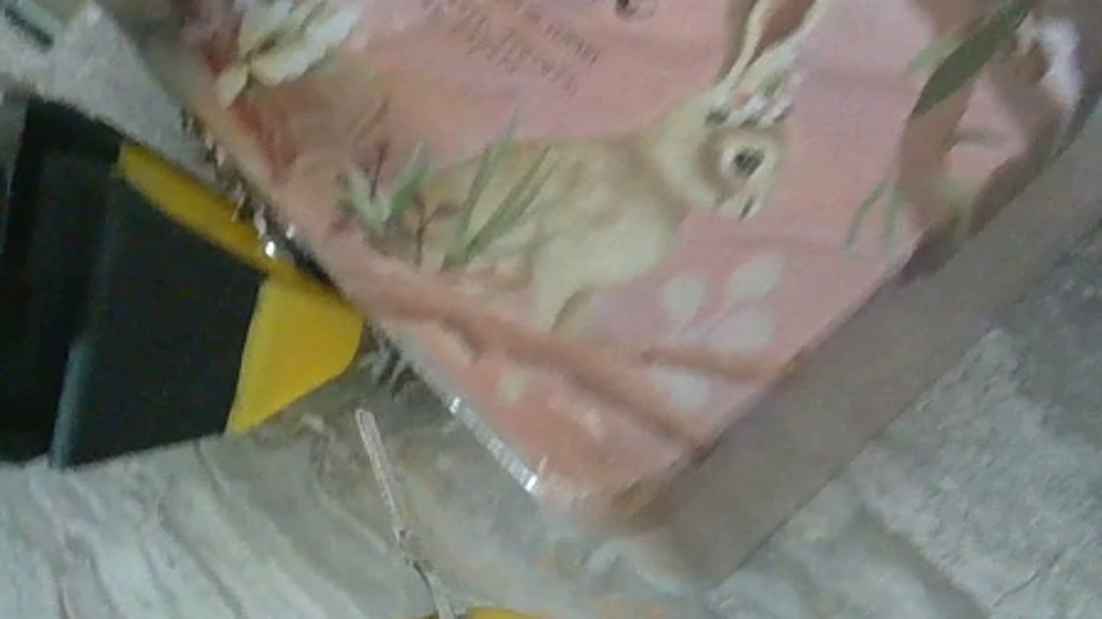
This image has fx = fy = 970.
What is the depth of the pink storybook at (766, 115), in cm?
17.0
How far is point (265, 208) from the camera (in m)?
0.190
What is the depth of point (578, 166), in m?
0.159
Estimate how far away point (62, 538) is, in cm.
27.1
